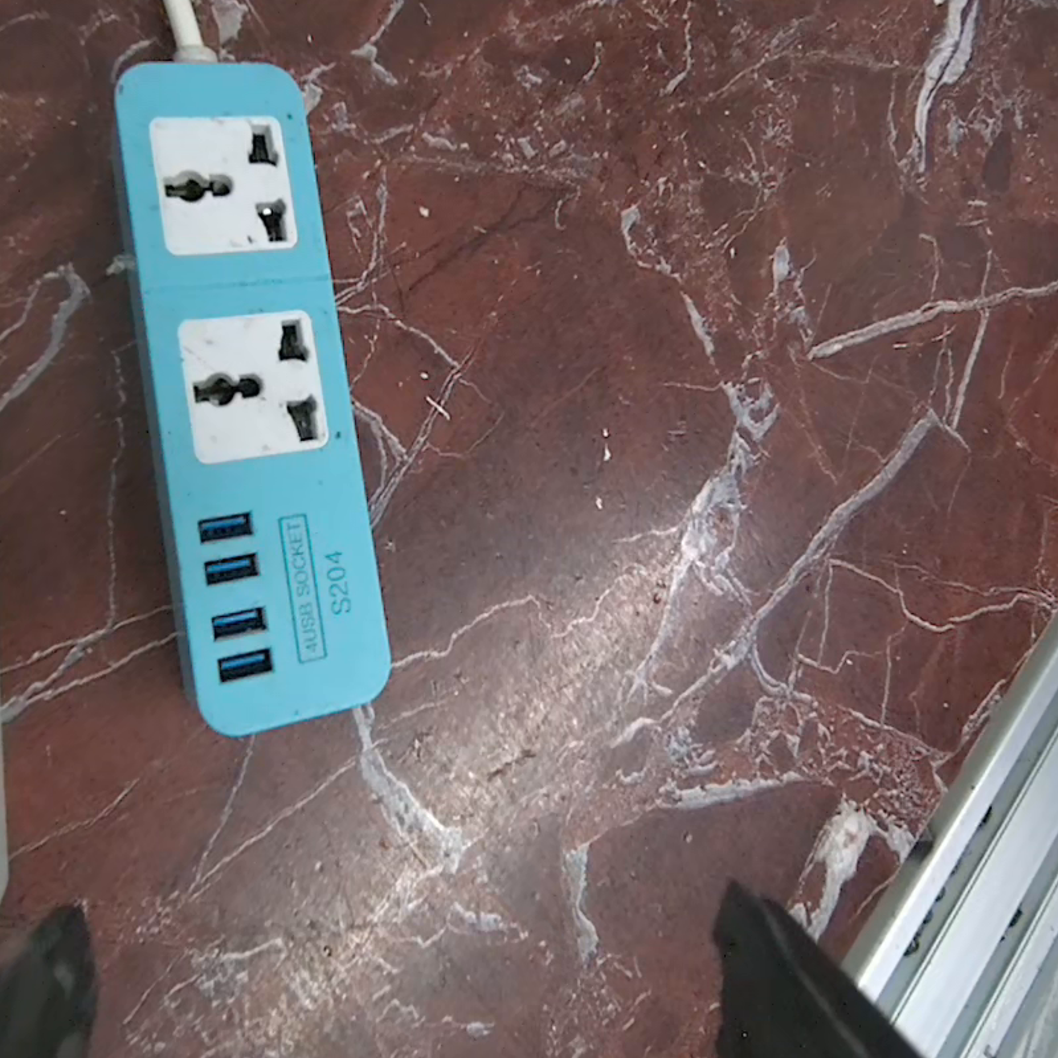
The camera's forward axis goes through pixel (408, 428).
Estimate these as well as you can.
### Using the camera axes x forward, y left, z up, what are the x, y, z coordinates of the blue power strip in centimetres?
22.6, 4.3, 2.5

